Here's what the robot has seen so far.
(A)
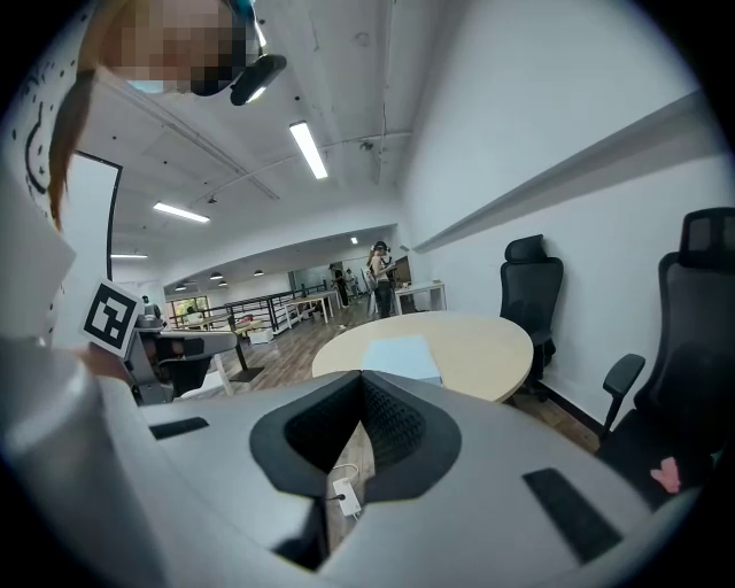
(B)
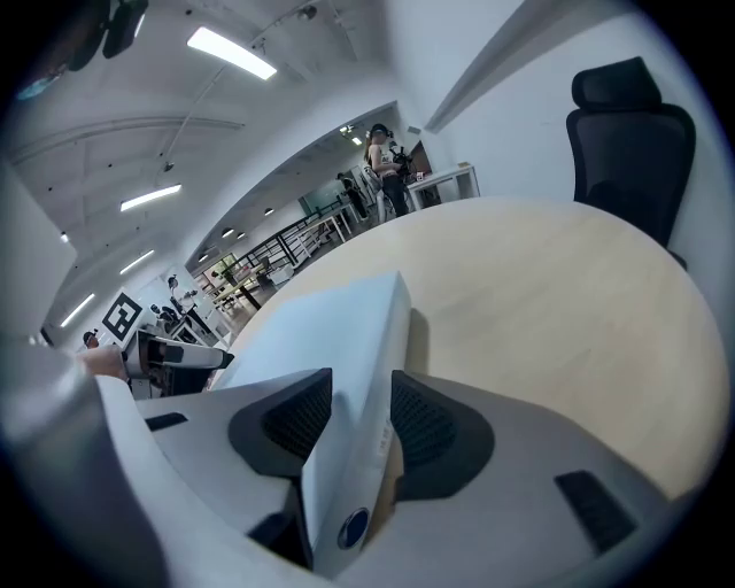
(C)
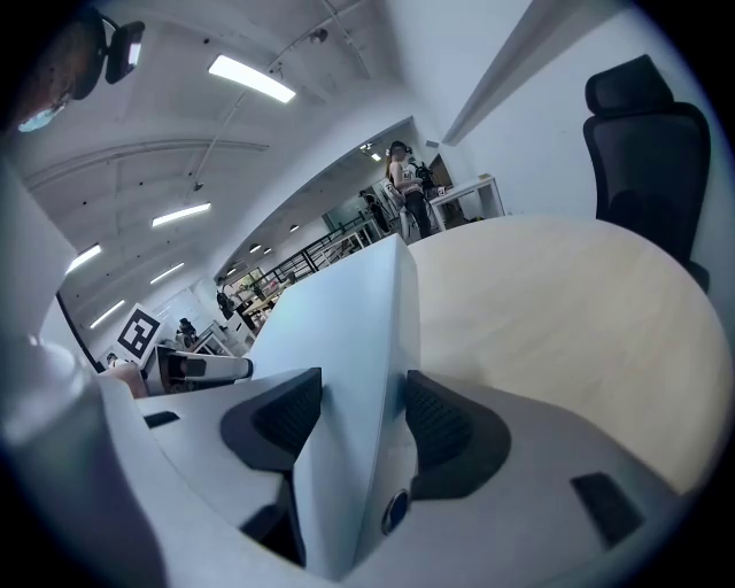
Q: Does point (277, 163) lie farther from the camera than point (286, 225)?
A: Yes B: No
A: B
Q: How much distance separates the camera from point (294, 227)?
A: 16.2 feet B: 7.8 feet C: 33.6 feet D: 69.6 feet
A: A
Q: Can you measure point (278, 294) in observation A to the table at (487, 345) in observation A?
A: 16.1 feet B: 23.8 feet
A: A
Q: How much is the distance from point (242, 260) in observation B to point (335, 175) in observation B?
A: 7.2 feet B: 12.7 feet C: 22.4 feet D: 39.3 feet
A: B
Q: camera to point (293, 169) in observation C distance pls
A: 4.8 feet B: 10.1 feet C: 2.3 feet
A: B
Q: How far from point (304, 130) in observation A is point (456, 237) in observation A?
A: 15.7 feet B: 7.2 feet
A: B
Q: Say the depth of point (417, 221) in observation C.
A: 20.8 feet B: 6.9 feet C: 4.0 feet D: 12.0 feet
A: B
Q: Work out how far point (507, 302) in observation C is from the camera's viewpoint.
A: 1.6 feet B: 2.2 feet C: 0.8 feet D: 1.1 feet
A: C
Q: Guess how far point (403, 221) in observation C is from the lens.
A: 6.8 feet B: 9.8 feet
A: A
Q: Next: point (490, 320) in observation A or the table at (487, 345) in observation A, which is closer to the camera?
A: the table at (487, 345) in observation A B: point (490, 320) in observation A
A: A
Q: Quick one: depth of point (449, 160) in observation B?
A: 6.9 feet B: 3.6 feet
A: A
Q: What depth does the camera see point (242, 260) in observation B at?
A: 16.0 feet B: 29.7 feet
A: A
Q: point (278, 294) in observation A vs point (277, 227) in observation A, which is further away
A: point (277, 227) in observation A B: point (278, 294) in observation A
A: B
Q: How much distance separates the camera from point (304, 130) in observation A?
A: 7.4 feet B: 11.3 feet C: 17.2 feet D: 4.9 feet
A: D
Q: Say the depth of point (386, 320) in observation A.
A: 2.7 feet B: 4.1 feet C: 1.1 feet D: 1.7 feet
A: B
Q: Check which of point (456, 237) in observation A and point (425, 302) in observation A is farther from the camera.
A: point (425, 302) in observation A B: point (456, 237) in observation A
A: A
